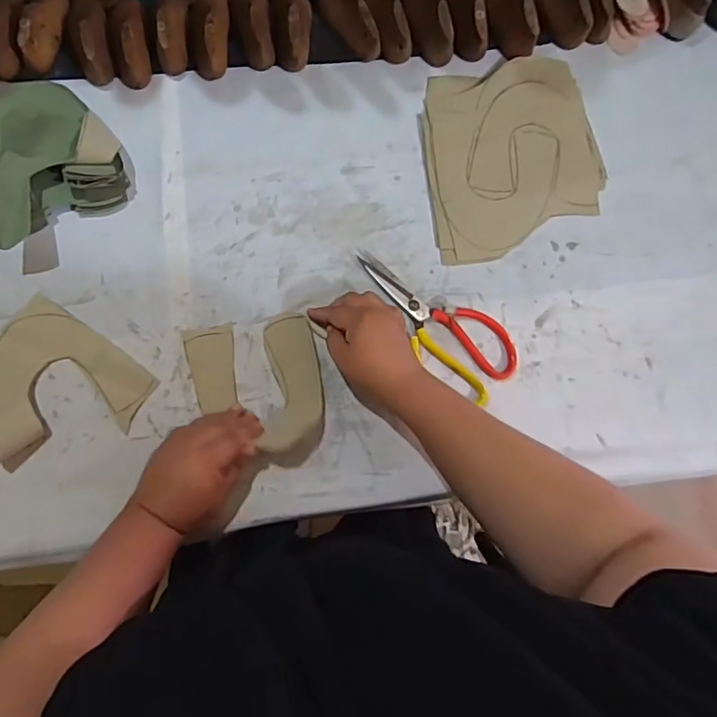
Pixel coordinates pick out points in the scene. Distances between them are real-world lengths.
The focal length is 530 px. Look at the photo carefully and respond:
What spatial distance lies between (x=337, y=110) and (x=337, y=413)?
385 mm

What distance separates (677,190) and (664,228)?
0.185 ft

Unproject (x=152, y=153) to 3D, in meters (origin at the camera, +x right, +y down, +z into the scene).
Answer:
(-0.262, -0.259, 0.609)

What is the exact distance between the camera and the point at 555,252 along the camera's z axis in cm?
68.0

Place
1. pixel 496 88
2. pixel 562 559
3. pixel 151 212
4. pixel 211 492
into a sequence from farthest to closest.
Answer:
pixel 496 88 → pixel 151 212 → pixel 211 492 → pixel 562 559

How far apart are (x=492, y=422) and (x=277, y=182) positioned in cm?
37.7

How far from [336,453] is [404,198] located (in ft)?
1.04

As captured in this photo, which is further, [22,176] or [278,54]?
[278,54]

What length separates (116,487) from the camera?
56.6 cm

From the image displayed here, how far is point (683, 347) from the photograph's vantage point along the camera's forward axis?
0.68m

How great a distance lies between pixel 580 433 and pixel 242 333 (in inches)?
15.36

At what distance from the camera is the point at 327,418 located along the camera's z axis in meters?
0.61

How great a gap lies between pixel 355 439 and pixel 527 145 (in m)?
0.42

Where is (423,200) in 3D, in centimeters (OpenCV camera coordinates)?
(7.7, -20.1, 66.0)

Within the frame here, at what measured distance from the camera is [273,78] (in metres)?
0.65

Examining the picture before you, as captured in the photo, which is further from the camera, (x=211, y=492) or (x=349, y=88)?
(x=349, y=88)

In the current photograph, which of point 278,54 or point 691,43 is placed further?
point 691,43

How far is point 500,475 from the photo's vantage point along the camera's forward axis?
0.47m

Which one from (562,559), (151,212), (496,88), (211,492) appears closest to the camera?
(562,559)

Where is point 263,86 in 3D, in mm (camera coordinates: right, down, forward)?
(-127, -362, 648)

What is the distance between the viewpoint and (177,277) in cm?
60.5

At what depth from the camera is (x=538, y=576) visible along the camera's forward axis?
1.517ft

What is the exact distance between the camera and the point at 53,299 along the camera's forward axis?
1.903 ft
